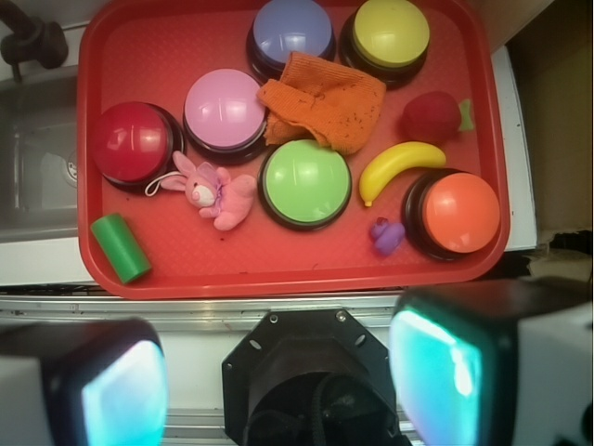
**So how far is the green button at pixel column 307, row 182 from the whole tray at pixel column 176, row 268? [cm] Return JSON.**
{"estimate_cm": 15}

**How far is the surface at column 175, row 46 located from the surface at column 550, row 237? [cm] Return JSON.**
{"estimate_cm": 42}

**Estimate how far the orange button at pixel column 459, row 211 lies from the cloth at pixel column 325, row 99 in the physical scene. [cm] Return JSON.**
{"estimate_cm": 15}

